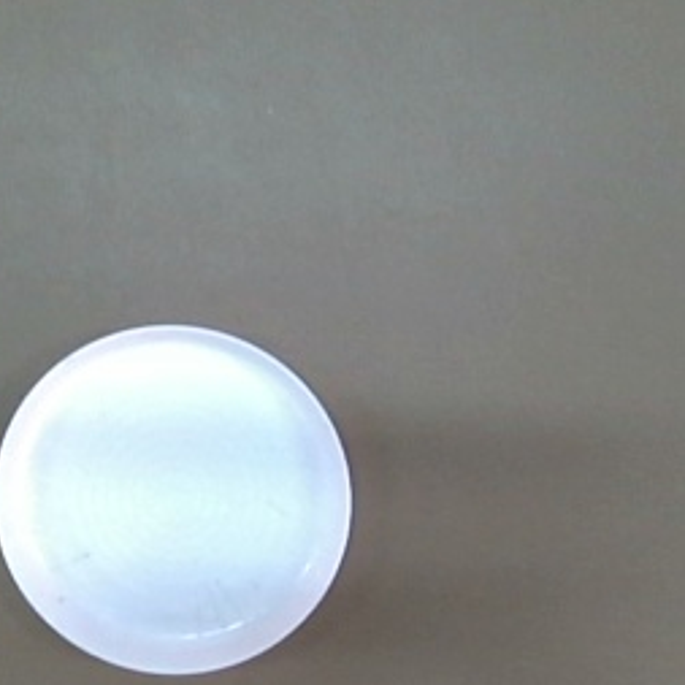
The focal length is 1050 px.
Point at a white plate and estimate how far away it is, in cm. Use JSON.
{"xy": [169, 483], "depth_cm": 55.6}
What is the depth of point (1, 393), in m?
0.550
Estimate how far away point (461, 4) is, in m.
0.514
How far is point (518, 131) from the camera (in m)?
0.525
